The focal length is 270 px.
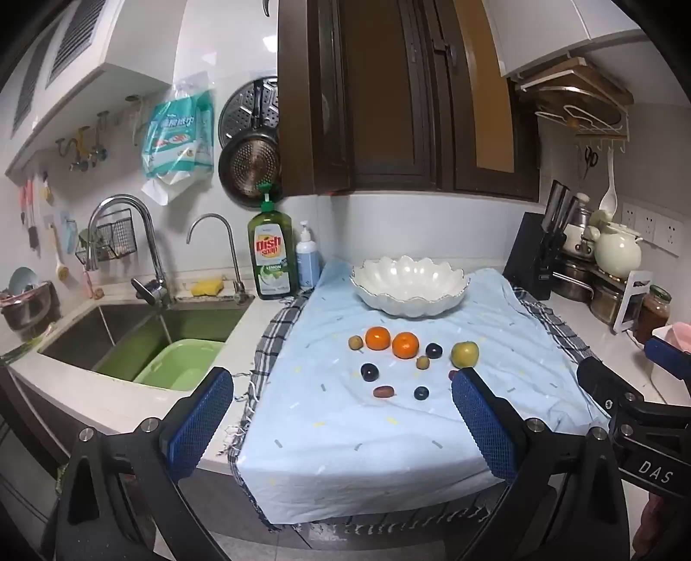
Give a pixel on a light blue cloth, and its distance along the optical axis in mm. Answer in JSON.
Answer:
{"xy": [346, 432], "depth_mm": 299}

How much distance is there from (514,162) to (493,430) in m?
0.958

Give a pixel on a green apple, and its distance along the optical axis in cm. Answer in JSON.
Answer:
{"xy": [464, 354], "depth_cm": 38.0}

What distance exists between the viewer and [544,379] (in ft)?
1.092

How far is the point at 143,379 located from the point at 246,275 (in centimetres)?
44.4

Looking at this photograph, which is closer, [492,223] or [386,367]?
[386,367]

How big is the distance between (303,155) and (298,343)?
1.097 ft

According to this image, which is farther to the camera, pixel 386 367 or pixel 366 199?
pixel 366 199

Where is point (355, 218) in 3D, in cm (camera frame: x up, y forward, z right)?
(20.6, 71.1, 3.6)

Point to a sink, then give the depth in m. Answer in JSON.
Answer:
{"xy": [143, 332], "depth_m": 0.618}

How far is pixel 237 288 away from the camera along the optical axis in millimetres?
689

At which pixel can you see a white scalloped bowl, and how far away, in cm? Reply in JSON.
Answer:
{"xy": [409, 286], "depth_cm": 69.2}

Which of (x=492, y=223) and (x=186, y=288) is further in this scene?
(x=186, y=288)

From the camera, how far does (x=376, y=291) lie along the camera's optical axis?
2.212 ft

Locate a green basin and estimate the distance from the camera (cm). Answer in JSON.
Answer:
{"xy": [182, 363], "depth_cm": 68.4}

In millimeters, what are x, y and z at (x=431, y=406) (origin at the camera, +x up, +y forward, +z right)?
(-157, 331, 123)

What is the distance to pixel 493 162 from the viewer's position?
0.694 metres

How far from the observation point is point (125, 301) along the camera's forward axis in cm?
74.5

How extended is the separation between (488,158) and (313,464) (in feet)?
3.031

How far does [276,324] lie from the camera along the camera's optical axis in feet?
1.818

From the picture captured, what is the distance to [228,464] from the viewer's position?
255mm

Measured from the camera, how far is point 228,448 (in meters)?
0.274
